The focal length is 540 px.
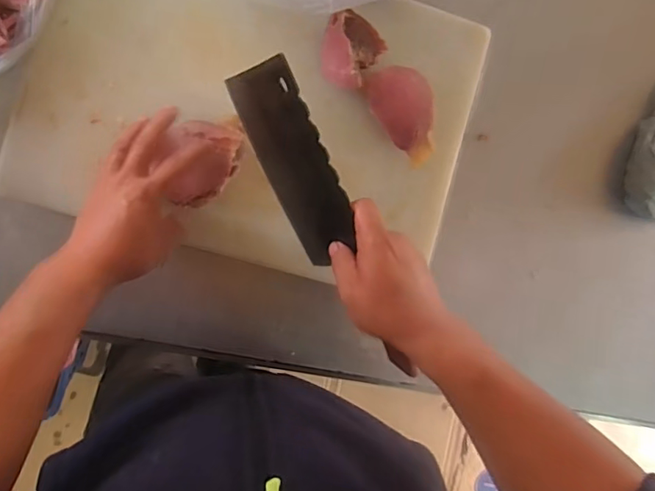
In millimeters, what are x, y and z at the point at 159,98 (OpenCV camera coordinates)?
(-168, -147, 512)

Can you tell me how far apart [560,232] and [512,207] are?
0.063 metres

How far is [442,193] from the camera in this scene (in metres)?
0.603

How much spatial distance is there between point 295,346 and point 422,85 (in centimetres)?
30.7

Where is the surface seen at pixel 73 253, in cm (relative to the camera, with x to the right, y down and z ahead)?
(-20.1, 0.6, 40.4)

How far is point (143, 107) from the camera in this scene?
509mm

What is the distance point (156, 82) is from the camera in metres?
0.509

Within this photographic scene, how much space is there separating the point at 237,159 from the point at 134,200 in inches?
4.91

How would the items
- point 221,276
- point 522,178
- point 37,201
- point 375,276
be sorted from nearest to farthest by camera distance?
1. point 375,276
2. point 37,201
3. point 221,276
4. point 522,178

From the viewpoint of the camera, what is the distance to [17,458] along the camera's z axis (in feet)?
1.195

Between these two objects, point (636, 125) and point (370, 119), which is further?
point (636, 125)

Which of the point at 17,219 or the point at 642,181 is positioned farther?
the point at 642,181

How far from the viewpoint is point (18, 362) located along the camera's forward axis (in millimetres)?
359

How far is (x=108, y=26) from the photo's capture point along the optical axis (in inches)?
19.04

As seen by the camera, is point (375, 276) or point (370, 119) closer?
point (375, 276)

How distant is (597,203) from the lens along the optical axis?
667mm

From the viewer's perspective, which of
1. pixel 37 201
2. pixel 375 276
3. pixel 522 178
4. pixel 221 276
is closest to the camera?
pixel 375 276

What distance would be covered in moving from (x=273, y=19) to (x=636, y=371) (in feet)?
2.011

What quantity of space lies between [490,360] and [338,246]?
15.6cm

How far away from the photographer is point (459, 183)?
64.5 cm

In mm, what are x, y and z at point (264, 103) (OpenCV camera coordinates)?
(-56, -124, 457)

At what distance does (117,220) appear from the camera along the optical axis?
423mm

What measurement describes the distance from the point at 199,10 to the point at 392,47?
207 millimetres
